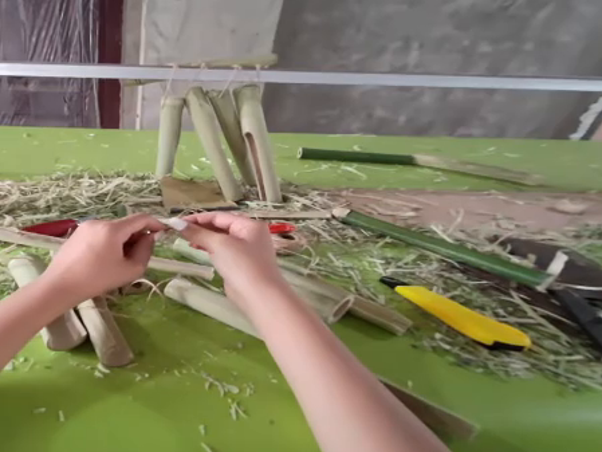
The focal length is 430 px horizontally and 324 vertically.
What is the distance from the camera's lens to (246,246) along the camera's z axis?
341mm

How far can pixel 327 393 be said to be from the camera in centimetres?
30.9

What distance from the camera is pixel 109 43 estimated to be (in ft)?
5.664

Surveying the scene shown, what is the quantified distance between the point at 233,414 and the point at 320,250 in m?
0.350

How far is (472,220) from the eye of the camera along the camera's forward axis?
862 millimetres

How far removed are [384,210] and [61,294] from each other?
0.655 m

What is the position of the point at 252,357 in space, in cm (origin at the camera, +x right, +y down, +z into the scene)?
(-4.0, 14.8, 37.4)

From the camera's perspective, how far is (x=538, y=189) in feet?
3.775

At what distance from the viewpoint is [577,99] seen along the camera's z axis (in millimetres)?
3467

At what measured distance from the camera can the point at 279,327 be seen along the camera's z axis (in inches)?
12.79

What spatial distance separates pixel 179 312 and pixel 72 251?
0.510 feet

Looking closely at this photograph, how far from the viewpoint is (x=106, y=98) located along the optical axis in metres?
1.785

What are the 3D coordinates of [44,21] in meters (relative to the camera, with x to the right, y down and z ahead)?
(-1.076, -1.215, 1.612)

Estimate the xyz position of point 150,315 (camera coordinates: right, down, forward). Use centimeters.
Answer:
(-13.8, 11.6, 39.2)

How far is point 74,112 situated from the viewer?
6.197 ft
